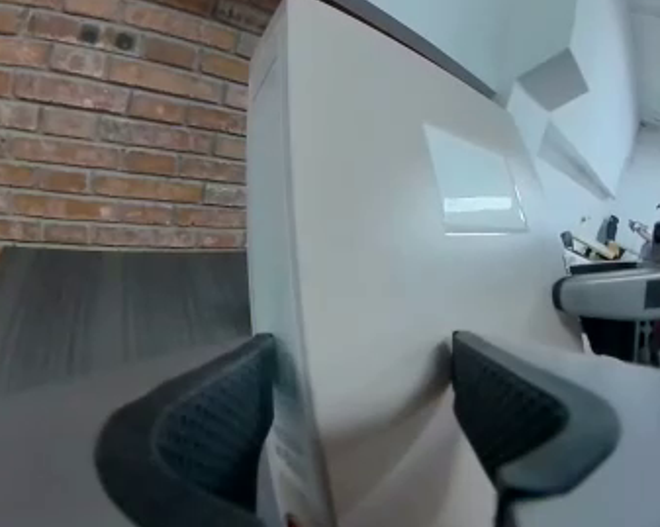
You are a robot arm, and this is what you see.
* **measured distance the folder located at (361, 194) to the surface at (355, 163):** 1.1 cm
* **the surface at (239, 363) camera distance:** 7.5 cm
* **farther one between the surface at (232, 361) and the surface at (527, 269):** the surface at (527, 269)
